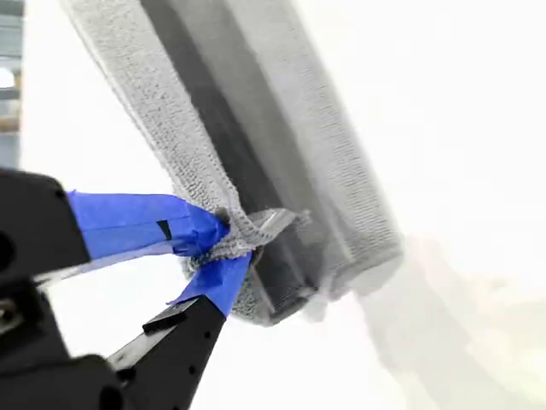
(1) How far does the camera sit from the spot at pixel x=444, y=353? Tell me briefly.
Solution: I'd estimate 0.147 m.
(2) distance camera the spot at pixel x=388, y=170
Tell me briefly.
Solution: The depth is 0.162 m.
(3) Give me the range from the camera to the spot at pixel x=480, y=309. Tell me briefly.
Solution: I'd estimate 0.140 m.
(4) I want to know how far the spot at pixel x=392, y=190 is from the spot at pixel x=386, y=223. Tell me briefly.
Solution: Estimated: 0.014 m.
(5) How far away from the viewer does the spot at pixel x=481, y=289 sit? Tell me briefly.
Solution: About 0.140 m.
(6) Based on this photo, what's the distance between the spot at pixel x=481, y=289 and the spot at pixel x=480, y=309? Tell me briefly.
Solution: It comes to 0.007 m.
